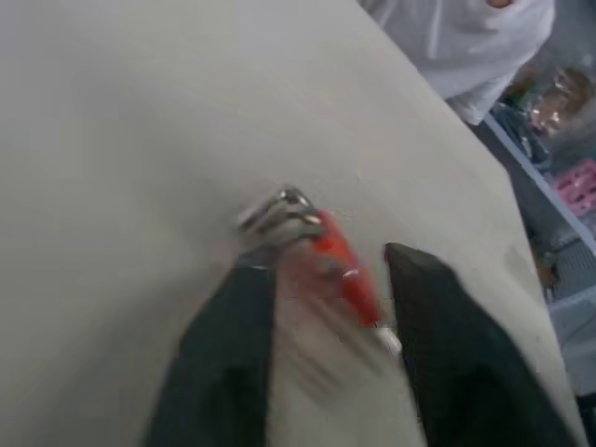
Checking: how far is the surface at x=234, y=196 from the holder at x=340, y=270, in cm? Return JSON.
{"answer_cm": 4.3}
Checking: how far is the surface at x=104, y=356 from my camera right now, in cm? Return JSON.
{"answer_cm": 7.3}
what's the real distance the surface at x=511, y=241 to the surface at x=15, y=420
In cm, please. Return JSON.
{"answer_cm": 39.5}
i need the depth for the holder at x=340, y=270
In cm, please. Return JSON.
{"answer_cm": 11.0}
